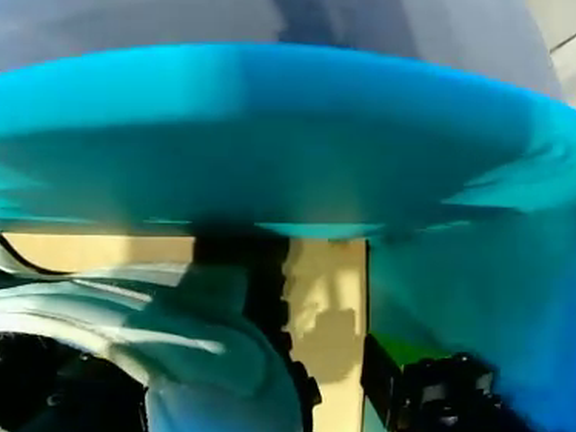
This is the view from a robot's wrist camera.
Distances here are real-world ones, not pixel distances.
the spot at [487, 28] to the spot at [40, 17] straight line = 363 millimetres
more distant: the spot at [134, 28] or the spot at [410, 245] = The spot at [134, 28]
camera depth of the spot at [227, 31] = 173 millimetres
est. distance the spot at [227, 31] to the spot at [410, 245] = 159 millimetres
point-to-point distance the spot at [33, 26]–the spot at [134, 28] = 97 millimetres
